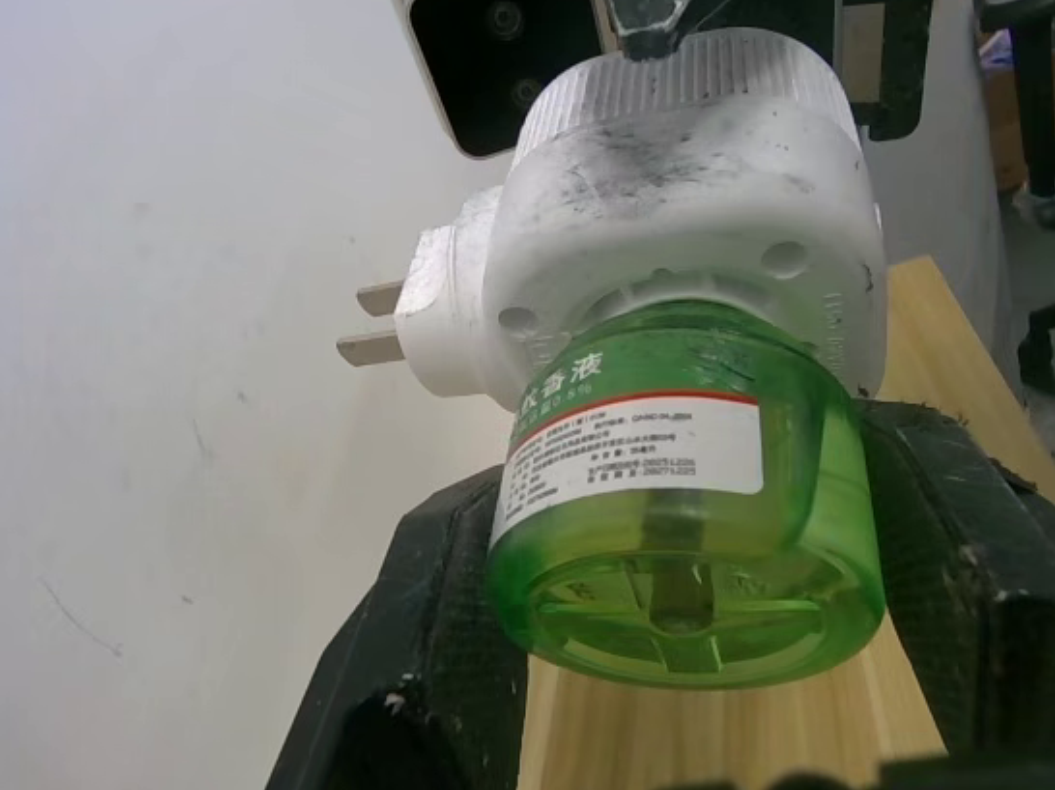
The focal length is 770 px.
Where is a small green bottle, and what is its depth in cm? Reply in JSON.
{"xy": [684, 534], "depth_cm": 6.5}
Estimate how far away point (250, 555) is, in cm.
30.6
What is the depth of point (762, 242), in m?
0.083
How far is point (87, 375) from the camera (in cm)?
25.4
